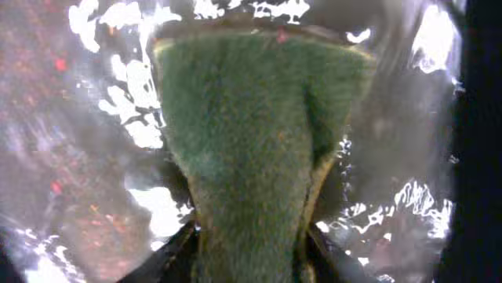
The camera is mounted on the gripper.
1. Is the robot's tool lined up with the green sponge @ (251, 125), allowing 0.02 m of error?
no
